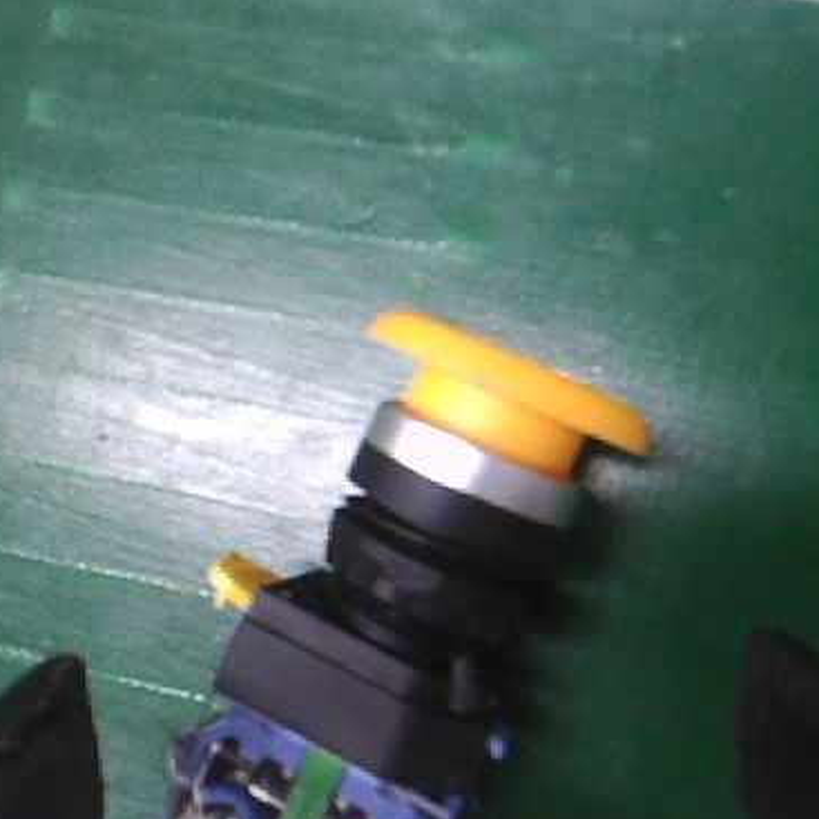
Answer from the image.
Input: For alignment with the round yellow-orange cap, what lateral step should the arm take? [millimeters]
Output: Right 6 millimeters
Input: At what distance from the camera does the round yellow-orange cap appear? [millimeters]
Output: 135 millimeters
